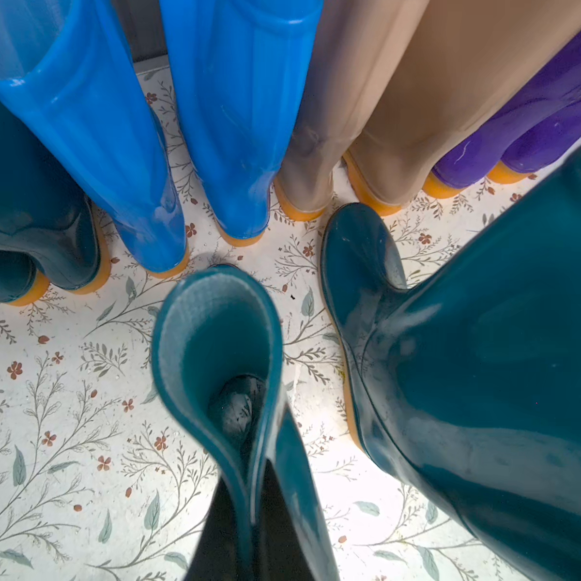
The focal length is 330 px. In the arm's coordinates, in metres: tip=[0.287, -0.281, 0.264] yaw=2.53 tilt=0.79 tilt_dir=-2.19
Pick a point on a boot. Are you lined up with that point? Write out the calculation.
Boot: pixel (527, 386)
Going straight down, the gripper lands at: (242, 424)
Error right in the picture ≈ 0.113 m
Error up in the picture ≈ 0.025 m
Picture right, in the arm's axes = (cos(yaw), sin(yaw)) = (cos(2.53), sin(2.53)) = (-0.819, 0.574)
Picture up, in the arm's axes = (-sin(yaw), cos(yaw)) = (-0.574, -0.819)
Move = error right × picture right + error up × picture up = 0.113 × (-0.819, 0.574) + 0.025 × (-0.574, -0.819) = (-0.107, 0.044) m
Goal = tip + move = (0.287, -0.281) + (-0.107, 0.044) = (0.180, -0.237) m
Distance to move = √((-0.107)² + 0.044²) = 0.116 m
Lined up (within 0.02 m)? 0.116 ≥ 0.02, so no
